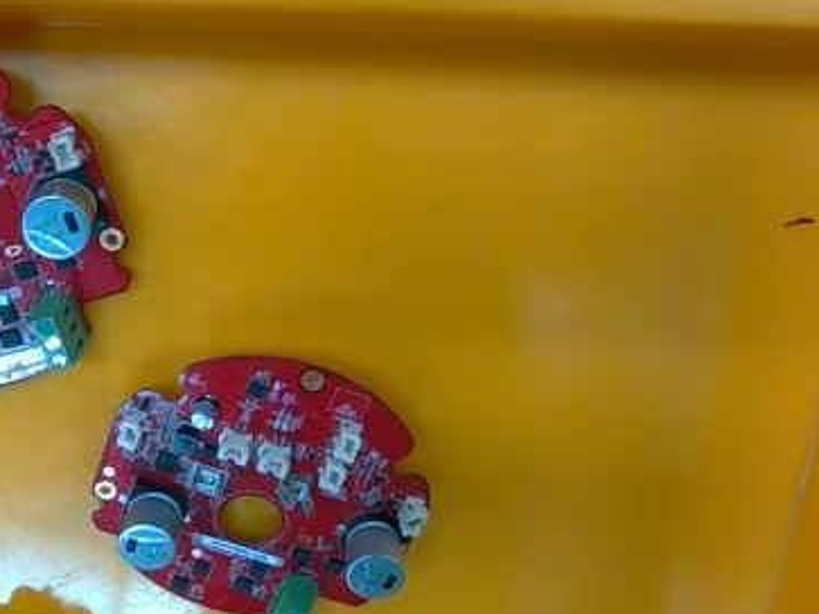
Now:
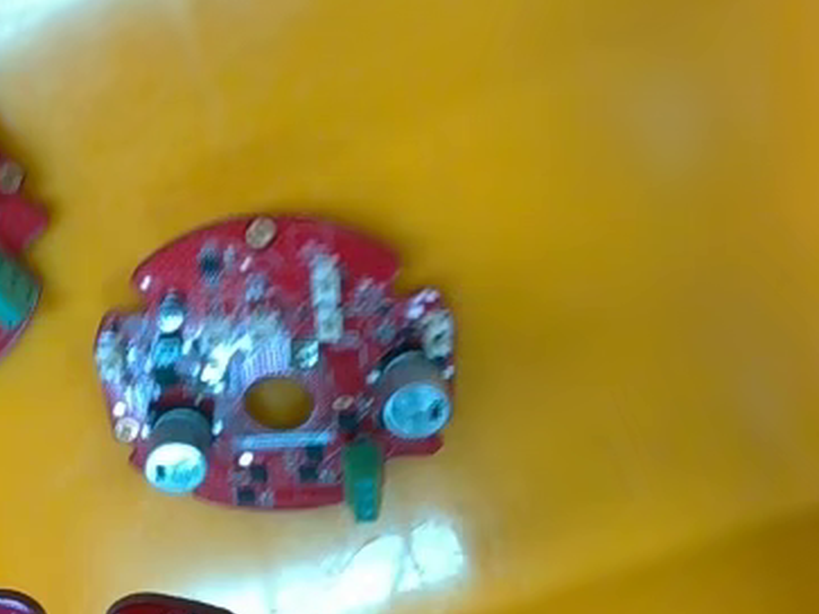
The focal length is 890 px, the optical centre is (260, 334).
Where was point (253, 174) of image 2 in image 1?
[318, 324]
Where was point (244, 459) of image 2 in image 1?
[195, 552]
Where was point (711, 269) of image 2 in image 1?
[632, 542]
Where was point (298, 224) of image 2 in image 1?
[344, 386]
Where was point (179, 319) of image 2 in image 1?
[209, 423]
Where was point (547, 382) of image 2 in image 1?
[470, 581]
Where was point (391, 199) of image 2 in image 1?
[418, 390]
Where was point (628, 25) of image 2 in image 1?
[656, 336]
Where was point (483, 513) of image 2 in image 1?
out of view
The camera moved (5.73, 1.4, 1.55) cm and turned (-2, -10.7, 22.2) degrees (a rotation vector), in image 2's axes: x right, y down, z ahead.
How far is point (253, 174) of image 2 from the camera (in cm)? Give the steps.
Same point in image 1: (318, 324)
Lens distortion: small
Without the rotation = (318, 324) rotated by (2, 10.7, -22.2) degrees = (470, 238)
Disparity in x = 470 - 253 = 217 px
Pixels from centre = 470 - 260 = 210 px
Depth = (focal length * move right - pixels from centre * move ahead) / disparity = (890 * 5.73 - 210 * 1.55) / 217 = (5099.7 - 325.5) / 217 = 4774.2 / 217 = 22.0 cm
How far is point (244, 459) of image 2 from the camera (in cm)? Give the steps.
Same point in image 1: (195, 552)
Lens distortion: small
Without the rotation = (195, 552) rotated by (2, 10.7, -22.2) degrees = (439, 499)
Disparity in x = 439 - 244 = 195 px
Pixels from centre = 439 - 260 = 179 px
Depth = (focal length * move right - pixels from centre * move ahead) / disparity = (890 * 5.73 - 179 * 1.55) / 195 = (5099.7 - 277.45) / 195 = 4822.25 / 195 = 24.7 cm
